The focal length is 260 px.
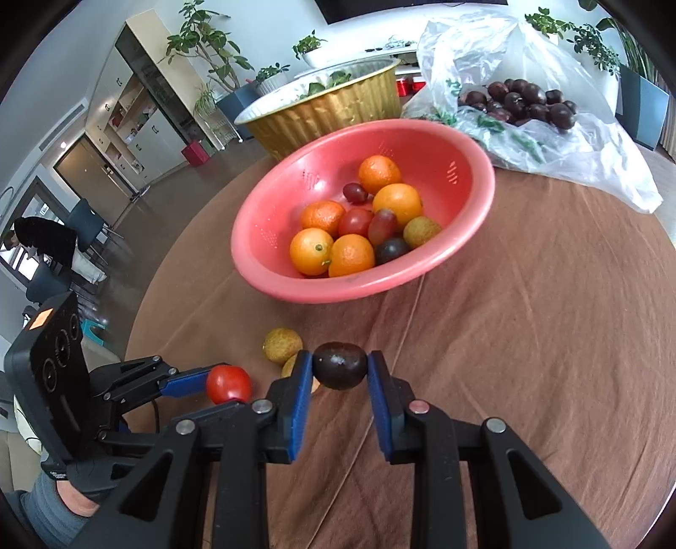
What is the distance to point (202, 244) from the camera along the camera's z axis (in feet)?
1.05

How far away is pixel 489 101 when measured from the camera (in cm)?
21.0

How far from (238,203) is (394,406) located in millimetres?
352

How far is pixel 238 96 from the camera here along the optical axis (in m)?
1.66

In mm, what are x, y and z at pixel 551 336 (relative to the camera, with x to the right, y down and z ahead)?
(129, 26, 118)

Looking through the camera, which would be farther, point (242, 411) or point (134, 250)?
point (134, 250)

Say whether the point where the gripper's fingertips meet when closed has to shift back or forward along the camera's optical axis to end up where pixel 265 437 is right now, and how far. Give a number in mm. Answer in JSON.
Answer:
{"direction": "back", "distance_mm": 60}

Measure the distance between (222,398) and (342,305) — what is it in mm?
106

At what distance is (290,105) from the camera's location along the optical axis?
0.21m

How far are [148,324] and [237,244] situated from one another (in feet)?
0.76

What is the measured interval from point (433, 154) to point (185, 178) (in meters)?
3.19

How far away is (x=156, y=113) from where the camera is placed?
2.04 metres

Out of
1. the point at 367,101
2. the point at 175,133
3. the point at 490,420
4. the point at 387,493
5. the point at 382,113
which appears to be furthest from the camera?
the point at 175,133

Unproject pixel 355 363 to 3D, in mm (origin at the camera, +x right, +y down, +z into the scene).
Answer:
(7, 33, 117)

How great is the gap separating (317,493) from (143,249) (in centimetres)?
260.9

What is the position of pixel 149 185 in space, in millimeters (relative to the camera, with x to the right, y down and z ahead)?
(-3489, -1989, 3505)

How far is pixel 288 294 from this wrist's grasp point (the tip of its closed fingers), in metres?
0.04

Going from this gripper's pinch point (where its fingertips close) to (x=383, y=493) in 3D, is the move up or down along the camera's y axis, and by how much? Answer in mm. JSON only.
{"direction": "down", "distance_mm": 74}

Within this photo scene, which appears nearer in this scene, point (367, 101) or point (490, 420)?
point (490, 420)

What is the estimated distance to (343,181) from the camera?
243mm

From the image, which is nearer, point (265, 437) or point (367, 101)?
point (265, 437)

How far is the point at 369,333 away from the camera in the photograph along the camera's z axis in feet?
0.55

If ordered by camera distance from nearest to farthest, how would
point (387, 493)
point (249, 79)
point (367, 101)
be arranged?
1. point (387, 493)
2. point (367, 101)
3. point (249, 79)

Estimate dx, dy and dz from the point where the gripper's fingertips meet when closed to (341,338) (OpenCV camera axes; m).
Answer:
(0.000, -0.006, 0.044)

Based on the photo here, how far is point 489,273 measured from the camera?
15.5 centimetres

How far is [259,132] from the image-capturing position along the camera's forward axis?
0.27m

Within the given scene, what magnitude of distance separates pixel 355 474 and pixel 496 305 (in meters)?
0.13
